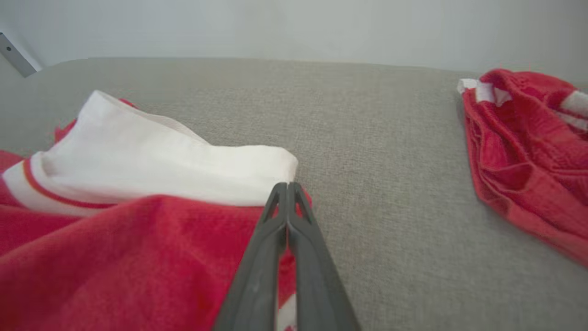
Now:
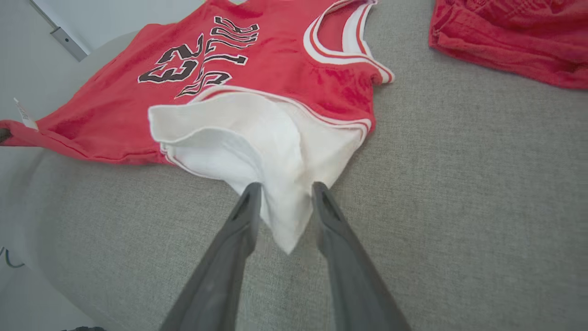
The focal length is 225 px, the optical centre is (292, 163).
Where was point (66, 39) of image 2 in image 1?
[8, 48]
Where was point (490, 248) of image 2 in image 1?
out of view
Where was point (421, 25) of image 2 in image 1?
[456, 150]
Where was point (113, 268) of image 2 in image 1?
out of view
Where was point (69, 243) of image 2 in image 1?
out of view
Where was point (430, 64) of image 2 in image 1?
[486, 234]
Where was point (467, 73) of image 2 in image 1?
[540, 263]
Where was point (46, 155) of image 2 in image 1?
out of view
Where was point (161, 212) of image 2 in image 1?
out of view
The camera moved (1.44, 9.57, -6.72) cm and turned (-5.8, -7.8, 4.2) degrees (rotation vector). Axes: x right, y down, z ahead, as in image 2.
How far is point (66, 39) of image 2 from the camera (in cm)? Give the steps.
Match in image 1: (8, 48)
Lens distortion: too large to triangulate
Depth by eye ≈ 78.2 cm
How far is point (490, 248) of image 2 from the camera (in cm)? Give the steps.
Match in image 1: out of view, so can't triangulate
Depth by eye ≈ 10.2 cm
